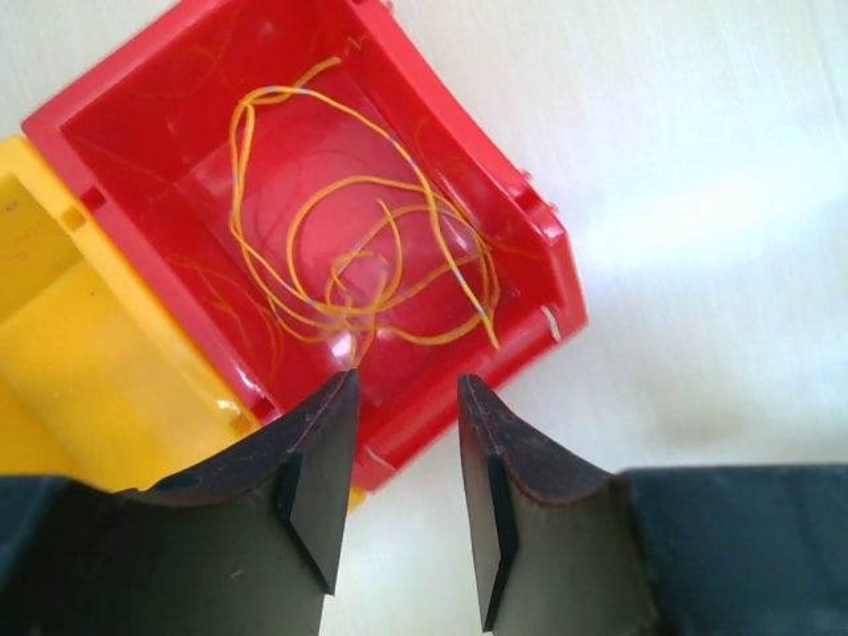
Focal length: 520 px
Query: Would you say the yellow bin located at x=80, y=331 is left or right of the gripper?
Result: left
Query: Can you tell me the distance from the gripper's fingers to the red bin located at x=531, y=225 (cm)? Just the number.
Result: 7.3
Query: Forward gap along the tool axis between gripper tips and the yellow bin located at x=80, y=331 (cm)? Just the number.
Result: 7.1
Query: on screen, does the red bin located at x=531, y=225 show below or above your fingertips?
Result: above
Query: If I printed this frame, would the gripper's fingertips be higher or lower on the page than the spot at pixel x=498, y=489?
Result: higher
